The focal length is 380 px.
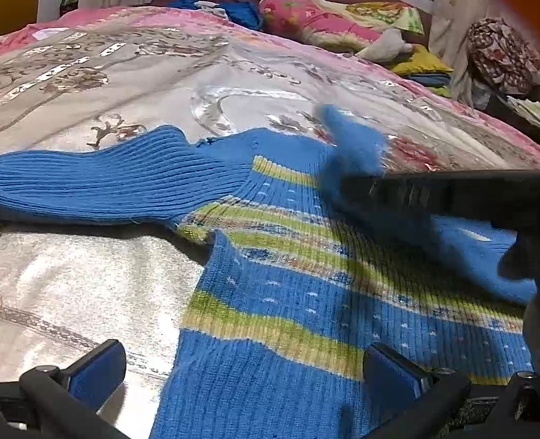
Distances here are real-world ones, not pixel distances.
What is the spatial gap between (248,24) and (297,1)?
268 millimetres

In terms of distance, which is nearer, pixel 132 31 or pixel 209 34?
pixel 132 31

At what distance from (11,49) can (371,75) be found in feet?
2.708

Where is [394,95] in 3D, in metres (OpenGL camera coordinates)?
(0.269, 0.270, -0.770)

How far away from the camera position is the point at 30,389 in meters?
0.073

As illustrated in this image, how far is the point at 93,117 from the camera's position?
0.329 m

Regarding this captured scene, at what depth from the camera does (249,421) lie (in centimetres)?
14.3

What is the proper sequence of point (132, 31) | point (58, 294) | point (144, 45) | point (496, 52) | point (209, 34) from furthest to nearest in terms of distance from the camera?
point (496, 52) > point (209, 34) > point (132, 31) > point (144, 45) > point (58, 294)

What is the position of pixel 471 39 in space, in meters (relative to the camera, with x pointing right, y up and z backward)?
(1.117, 1.010, -1.739)

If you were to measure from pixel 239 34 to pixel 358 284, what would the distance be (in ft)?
2.915

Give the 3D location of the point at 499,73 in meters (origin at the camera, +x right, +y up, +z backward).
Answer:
(1.213, 0.793, -1.654)

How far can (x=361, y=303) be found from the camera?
8.64 inches

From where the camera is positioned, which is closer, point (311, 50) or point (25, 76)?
point (25, 76)

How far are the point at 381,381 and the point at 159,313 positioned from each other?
114mm

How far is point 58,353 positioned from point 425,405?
153 mm

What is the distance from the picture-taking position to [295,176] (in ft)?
1.010

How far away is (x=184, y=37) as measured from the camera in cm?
78.1

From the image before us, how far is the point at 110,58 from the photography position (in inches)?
20.71

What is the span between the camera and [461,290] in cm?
25.8

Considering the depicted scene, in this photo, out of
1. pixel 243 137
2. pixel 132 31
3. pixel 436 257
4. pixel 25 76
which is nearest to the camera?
pixel 436 257

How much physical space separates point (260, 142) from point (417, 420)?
282mm

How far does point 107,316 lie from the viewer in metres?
0.172

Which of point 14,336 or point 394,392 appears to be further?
point 14,336
